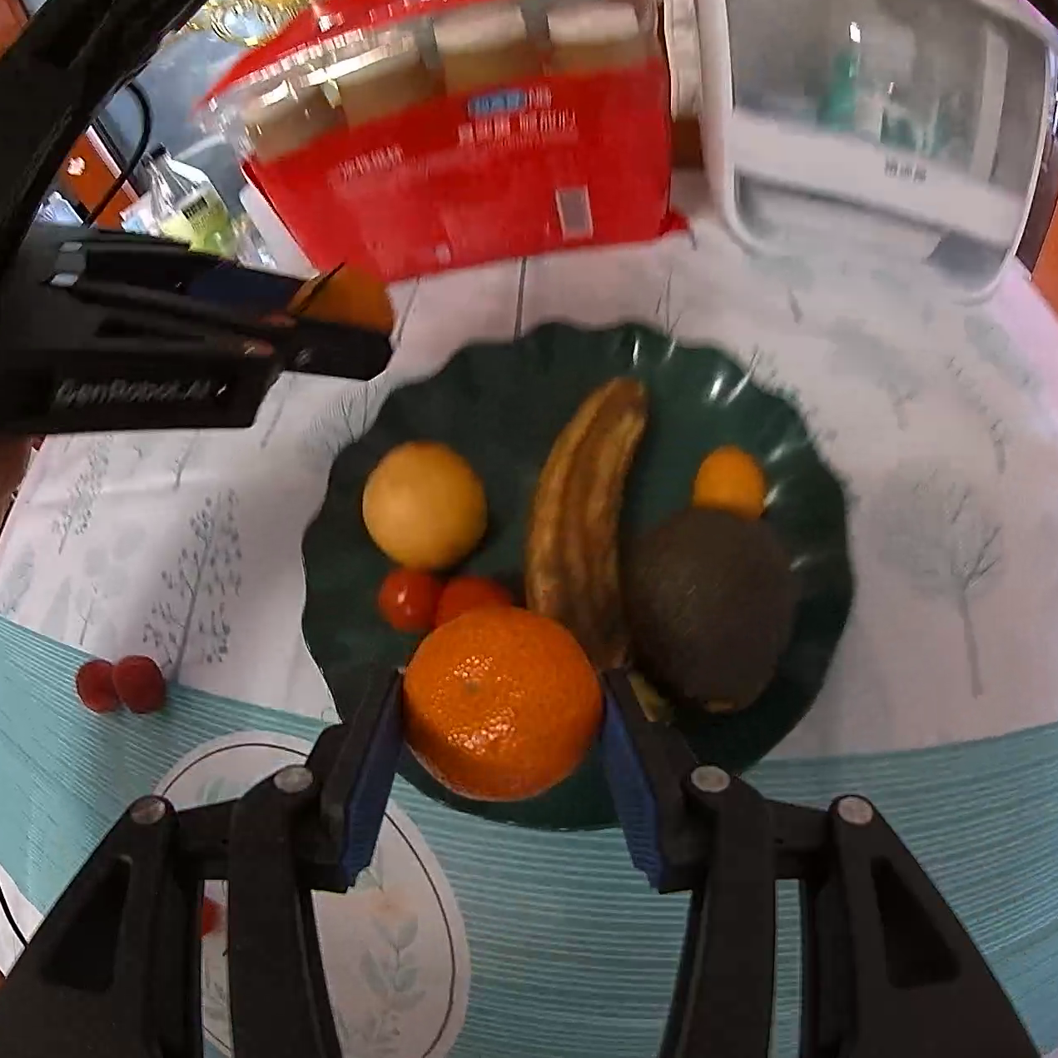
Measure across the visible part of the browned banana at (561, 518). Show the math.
Real span ≈ 3.4 cm
Opposite edges: (529, 516), (618, 523)
Apparent span = √((618 - 529)² + (523 - 516)²) = 89 px
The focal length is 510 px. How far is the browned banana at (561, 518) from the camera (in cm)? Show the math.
Distance from the camera = focal length × real span / apparent span = 510 × 3.4 / 89 = 19.5 cm
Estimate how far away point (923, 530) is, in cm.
18.5
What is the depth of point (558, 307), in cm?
30.4
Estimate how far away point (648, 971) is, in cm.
13.9
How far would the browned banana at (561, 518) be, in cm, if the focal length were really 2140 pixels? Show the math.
Distance from the camera = focal length × real span / apparent span = 2140 × 3.4 / 89 = 81.8 cm
